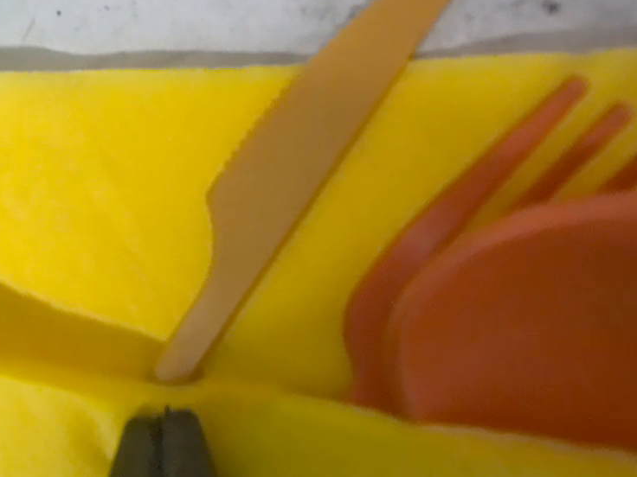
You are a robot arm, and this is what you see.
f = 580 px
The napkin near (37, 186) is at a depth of 4.0 in.
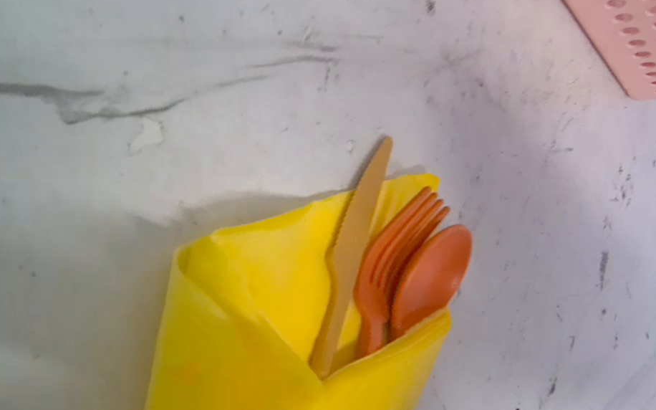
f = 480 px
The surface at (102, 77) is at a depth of 4.4 in.
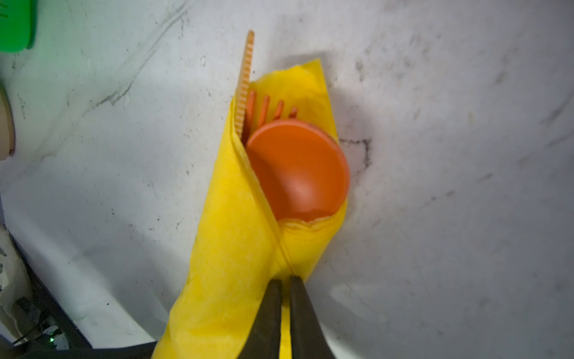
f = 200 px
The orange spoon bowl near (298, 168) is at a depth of 3.0 in.
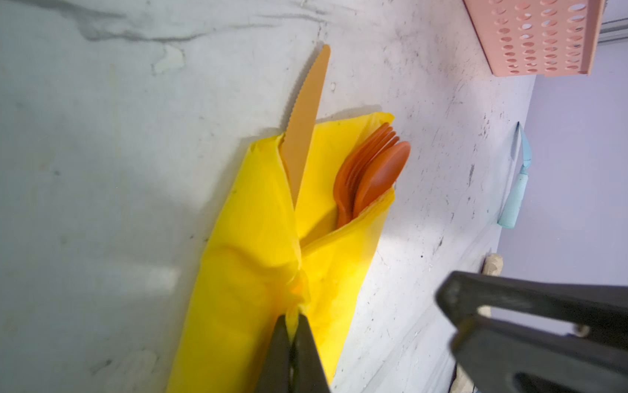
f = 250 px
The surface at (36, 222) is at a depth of 2.2 in.
